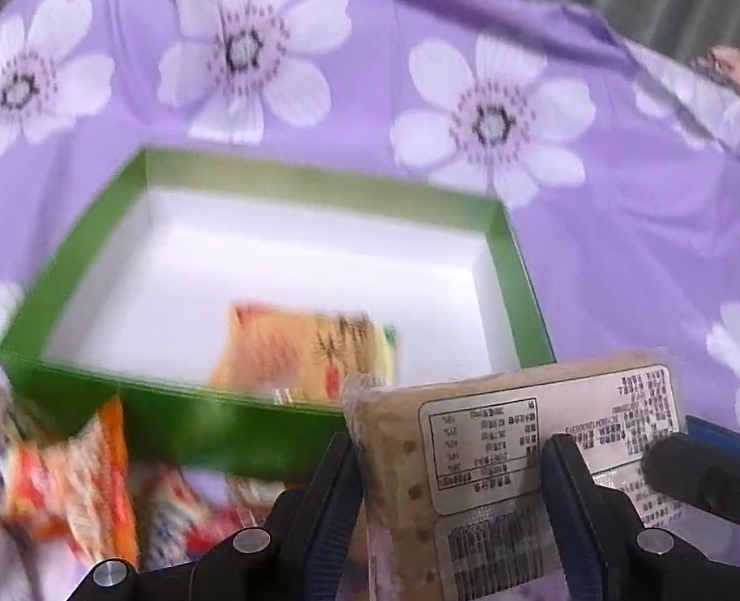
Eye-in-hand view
nearest pick (the green box near (266,411), the spot at pixel (126,74)): the green box near (266,411)
camera-nearest of the spot at pixel (549,326) and the spot at pixel (142,142): the spot at pixel (549,326)
the spot at pixel (636,284) distance from lens: 0.421m
farther from lens, the spot at pixel (444,579) or the spot at pixel (325,13): the spot at pixel (325,13)
true distance the green box near (266,411) to the spot at pixel (142,142): 0.414m
the spot at pixel (409,39) depth (from camera): 0.512m
